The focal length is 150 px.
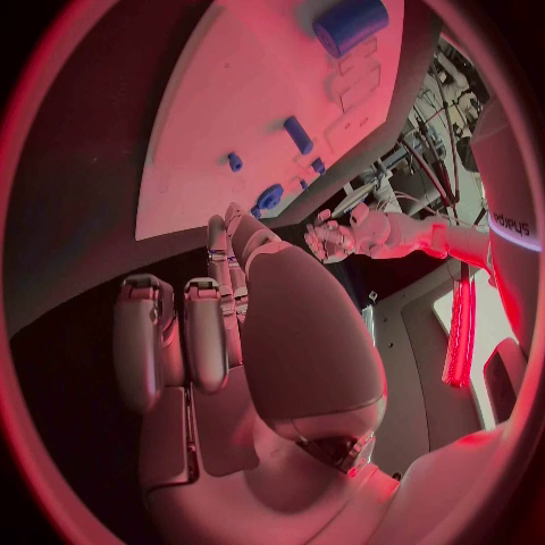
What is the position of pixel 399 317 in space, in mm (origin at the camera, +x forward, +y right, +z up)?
(1928, 2157, -597)

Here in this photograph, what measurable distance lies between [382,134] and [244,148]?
0.441 meters

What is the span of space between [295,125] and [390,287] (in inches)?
124.87

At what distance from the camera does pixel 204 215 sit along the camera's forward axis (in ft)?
0.750

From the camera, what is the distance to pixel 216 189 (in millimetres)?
194

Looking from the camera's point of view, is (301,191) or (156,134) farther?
(301,191)

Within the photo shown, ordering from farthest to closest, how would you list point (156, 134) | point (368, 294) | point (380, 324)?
1. point (368, 294)
2. point (380, 324)
3. point (156, 134)

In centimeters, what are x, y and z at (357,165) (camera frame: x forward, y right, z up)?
(44.9, 32.4, 31.1)

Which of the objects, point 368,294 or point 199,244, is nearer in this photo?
point 199,244

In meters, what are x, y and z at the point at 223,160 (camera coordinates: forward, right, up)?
(0.157, -0.052, 0.104)

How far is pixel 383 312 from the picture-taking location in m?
2.294

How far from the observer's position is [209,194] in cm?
19.4

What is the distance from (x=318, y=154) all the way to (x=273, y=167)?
0.344 feet

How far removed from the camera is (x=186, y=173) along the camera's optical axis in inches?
5.41

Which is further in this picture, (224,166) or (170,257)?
(170,257)

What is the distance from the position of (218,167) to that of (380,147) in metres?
0.579

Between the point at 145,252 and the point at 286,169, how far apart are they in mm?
270

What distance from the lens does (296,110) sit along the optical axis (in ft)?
0.466

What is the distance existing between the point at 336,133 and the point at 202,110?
9.08 inches

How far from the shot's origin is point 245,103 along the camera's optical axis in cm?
10.7

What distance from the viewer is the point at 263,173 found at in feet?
0.746

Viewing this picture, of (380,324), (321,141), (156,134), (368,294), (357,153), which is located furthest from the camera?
(368,294)

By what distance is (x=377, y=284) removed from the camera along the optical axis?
7.992ft
